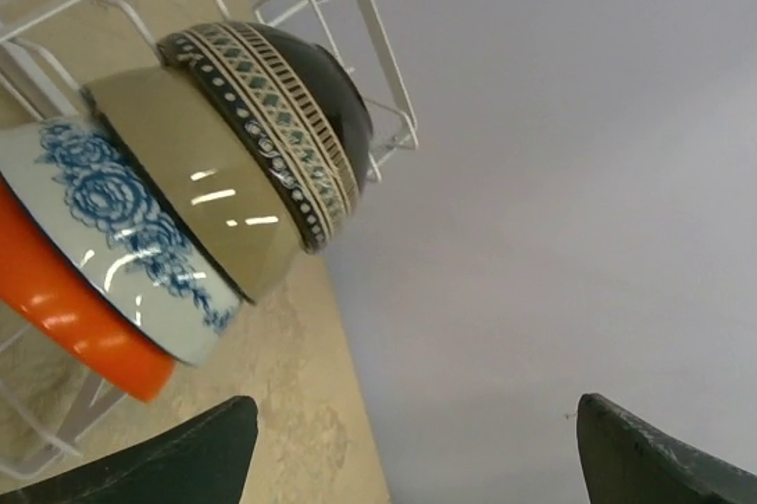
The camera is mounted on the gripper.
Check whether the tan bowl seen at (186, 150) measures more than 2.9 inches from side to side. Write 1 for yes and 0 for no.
0

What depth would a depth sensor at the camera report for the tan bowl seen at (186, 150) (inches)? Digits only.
7.8

